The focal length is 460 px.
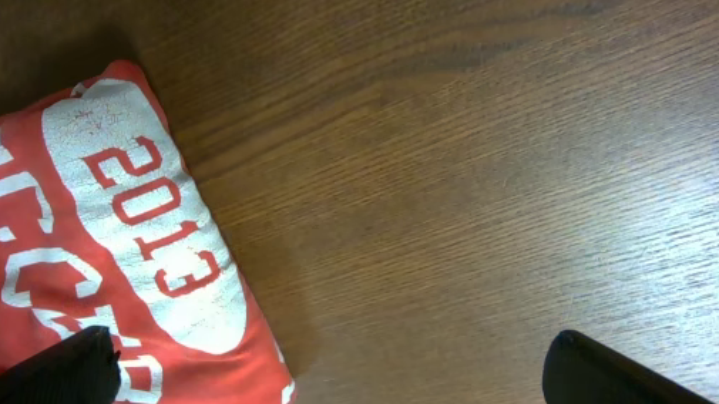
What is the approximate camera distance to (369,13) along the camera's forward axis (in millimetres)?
200

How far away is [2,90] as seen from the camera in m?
0.228

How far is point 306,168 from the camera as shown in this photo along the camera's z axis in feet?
0.742

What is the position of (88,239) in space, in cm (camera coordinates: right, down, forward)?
(-12.1, 1.7, 19.9)

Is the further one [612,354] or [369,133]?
[369,133]

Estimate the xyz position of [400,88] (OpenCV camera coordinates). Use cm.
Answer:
(1.8, -5.1, 20.9)

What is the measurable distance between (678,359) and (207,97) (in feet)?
0.868

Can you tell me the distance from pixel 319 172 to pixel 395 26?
0.076m

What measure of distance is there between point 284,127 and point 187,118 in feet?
0.163

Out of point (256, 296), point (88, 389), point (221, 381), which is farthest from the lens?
point (256, 296)

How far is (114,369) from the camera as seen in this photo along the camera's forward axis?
9.4cm

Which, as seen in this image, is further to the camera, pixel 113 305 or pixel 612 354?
pixel 113 305

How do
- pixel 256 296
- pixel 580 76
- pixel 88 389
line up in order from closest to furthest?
1. pixel 88 389
2. pixel 580 76
3. pixel 256 296

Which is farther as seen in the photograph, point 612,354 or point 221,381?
point 221,381

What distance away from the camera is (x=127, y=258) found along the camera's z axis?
201 mm

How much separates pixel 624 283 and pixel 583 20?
124 mm

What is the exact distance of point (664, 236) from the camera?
220mm

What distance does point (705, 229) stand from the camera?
21.7 centimetres

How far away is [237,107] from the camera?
8.63 inches

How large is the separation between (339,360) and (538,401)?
108 mm

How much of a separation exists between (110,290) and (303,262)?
0.094 m

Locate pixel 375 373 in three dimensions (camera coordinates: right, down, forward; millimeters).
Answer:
(8, 95, 261)

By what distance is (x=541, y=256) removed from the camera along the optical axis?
9.01 inches
